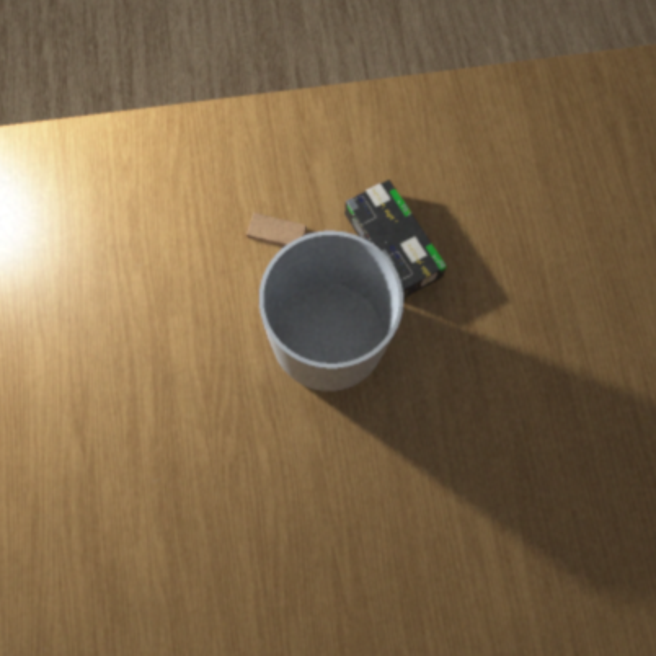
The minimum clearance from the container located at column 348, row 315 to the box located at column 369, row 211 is 1.9 cm.
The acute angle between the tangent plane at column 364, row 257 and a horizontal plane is 88°.
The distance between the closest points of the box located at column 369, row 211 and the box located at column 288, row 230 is 3.7 cm.
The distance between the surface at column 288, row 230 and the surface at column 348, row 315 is 9.6 cm.
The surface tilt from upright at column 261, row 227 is 89°.
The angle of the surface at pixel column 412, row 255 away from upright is 90°.
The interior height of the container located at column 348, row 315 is 10.0 cm.
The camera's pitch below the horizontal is 74°.
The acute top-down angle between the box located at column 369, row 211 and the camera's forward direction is 34°.
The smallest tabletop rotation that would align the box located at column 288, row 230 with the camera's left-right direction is 14°.
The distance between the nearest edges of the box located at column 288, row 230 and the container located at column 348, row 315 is 3.3 cm.
